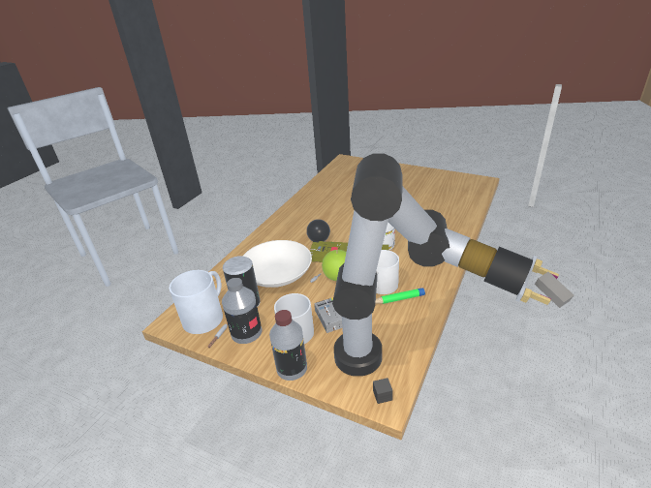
Looking through the camera, the block at pixel (383, 390) is about eighty centimetres away.
Measured from the camera, the ball at pixel (318, 230) is one hundred twenty centimetres away.
From where the picture was taken, the bottle at pixel (241, 312) is about ninety centimetres away.
The mug at pixel (387, 274) and the block at pixel (383, 390) are thirty centimetres apart.
